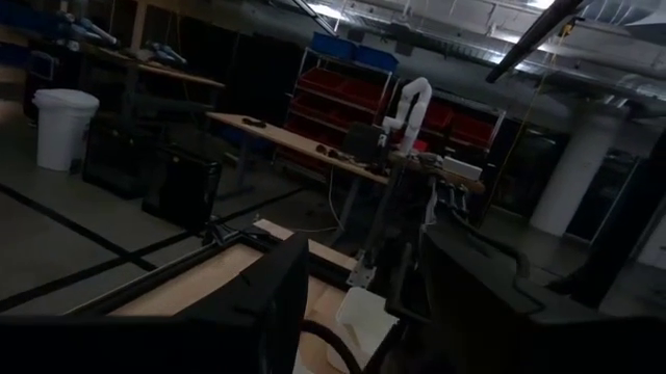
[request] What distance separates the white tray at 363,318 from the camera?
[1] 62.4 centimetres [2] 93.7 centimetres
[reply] 1
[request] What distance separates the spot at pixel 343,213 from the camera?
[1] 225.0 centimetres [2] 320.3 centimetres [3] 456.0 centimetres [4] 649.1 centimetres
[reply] 2
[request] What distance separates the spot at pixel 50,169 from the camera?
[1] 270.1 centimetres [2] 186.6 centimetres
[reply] 1
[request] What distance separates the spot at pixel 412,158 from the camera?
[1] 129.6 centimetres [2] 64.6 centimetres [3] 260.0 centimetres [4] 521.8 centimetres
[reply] 3
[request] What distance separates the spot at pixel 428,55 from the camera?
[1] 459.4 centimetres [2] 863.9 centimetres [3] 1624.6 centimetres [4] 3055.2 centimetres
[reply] 1
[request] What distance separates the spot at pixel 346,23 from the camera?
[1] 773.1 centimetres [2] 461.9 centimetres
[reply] 2
